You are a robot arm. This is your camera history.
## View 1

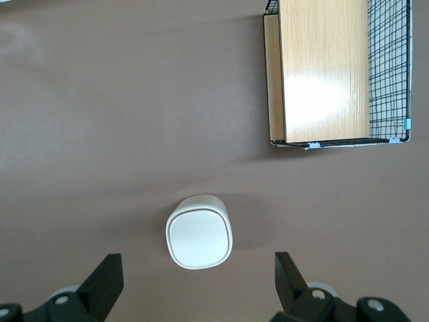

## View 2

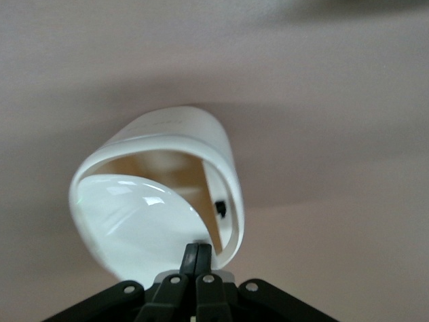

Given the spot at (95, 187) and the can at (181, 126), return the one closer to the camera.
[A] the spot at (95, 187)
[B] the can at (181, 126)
A
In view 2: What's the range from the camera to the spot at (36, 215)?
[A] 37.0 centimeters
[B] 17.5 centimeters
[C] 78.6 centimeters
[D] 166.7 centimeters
A
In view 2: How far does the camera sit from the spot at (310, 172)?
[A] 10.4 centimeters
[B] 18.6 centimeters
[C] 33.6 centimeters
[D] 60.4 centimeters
C
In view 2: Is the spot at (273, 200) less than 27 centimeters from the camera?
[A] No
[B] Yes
A
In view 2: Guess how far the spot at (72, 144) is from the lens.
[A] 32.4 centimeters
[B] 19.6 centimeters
A
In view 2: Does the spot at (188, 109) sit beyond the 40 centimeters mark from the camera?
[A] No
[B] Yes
A
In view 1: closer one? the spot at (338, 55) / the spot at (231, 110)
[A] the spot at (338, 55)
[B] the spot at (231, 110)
A
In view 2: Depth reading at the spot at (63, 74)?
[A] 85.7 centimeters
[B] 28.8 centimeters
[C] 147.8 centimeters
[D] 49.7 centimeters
B
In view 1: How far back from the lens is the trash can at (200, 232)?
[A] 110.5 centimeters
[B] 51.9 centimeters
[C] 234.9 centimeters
B
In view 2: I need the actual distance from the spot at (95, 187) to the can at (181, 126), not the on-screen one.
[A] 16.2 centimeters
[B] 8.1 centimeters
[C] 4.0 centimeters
B
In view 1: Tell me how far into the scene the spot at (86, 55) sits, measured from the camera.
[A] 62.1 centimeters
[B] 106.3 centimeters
A
